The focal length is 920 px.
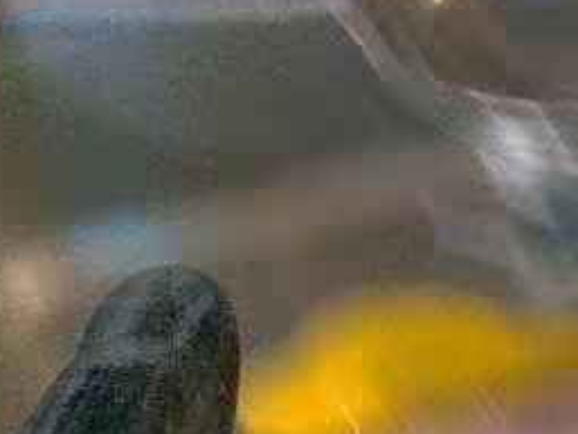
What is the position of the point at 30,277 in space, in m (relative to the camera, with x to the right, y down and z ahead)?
(-0.132, 0.032, 0.481)

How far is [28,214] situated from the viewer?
0.476 meters

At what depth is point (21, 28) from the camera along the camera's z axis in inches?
17.58

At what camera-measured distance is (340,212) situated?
0.551 m

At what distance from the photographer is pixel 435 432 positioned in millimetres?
203

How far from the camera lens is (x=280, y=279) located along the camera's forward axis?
516 mm

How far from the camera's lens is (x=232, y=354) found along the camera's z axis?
10.3cm

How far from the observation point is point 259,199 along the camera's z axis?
0.538 metres

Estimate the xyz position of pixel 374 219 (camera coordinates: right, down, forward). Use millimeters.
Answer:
(52, 2, 550)

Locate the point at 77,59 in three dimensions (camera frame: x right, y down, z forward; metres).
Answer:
(-0.103, -0.077, 0.462)

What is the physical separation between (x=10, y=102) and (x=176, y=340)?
395 millimetres

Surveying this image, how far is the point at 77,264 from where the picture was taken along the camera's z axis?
0.496m

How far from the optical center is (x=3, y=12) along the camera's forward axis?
447 mm
